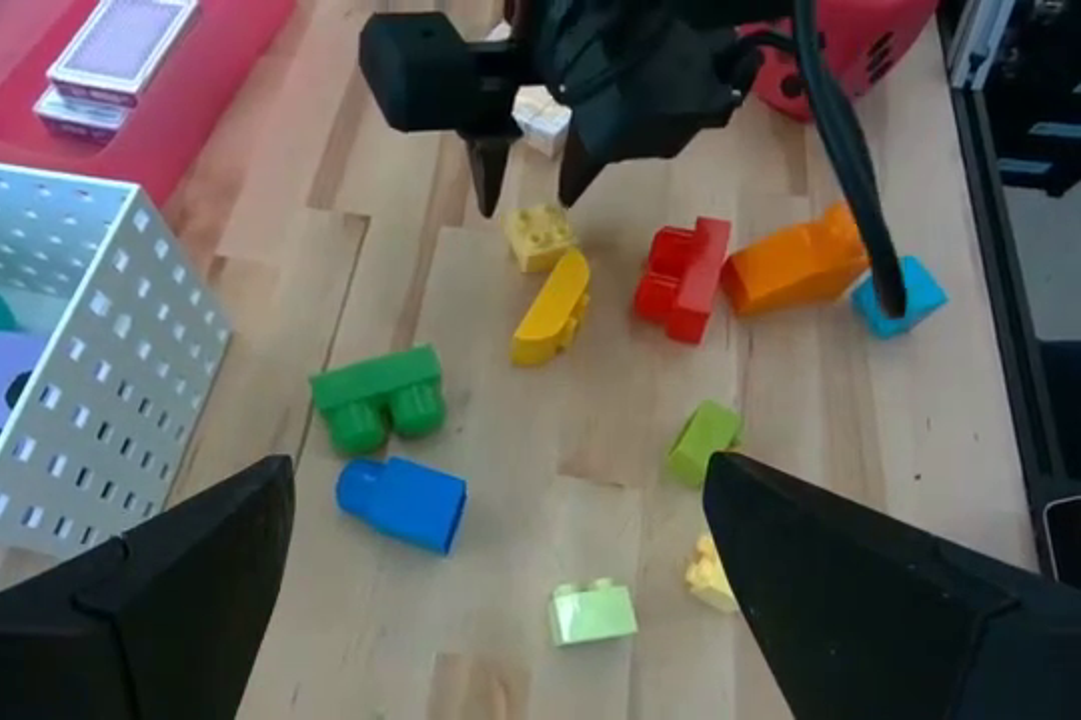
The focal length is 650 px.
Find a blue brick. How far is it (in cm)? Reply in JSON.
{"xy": [407, 499], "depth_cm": 29.5}
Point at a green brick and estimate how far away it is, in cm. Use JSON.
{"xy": [375, 397], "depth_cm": 31.9}
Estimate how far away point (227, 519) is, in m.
0.081
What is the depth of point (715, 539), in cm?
10.4
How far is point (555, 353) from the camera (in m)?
0.353
